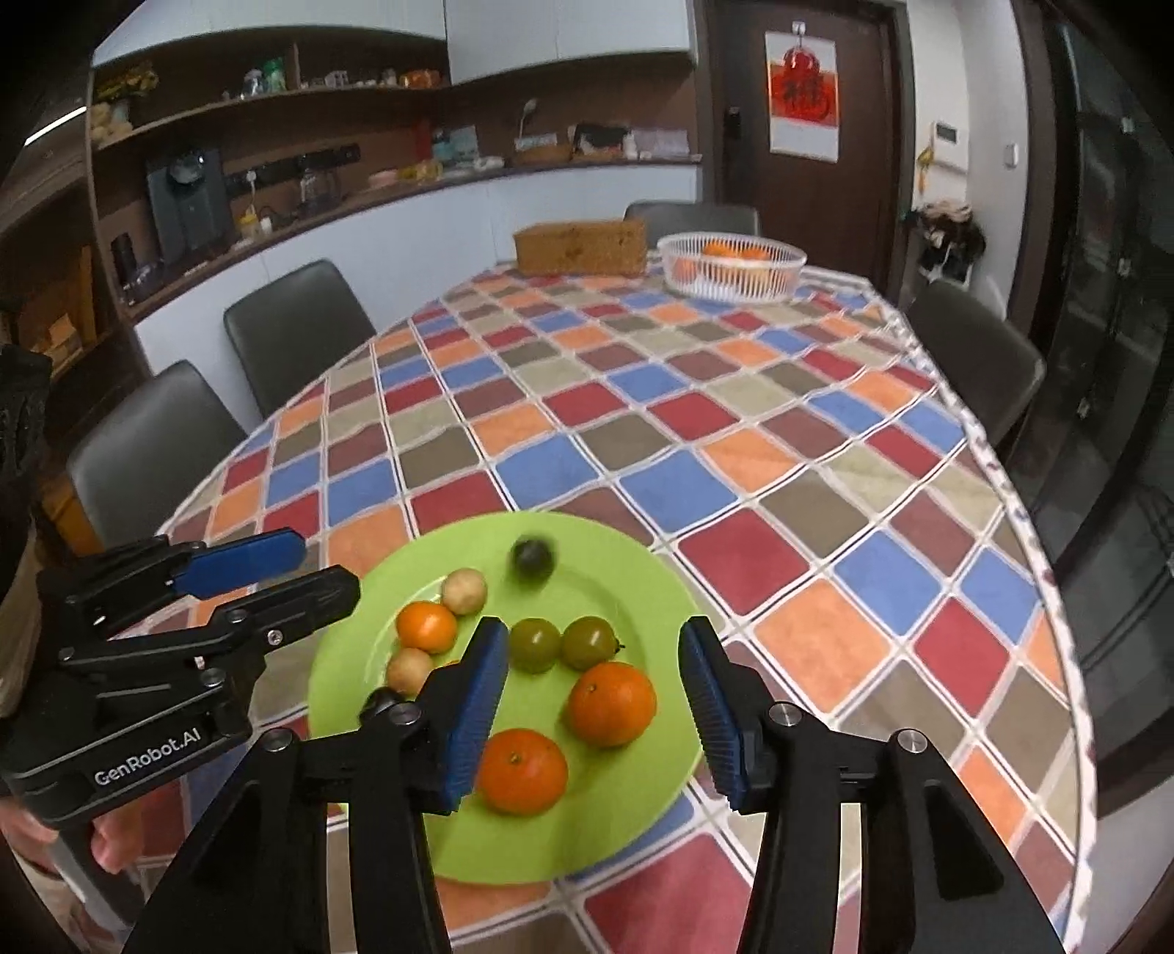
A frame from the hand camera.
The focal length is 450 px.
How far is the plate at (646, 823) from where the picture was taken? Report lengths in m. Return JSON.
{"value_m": 0.153}
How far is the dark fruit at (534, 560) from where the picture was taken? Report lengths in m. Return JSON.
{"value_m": 0.259}
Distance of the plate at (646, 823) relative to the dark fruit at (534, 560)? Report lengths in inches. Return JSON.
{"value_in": 6.1}
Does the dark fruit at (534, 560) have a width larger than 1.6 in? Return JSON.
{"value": false}
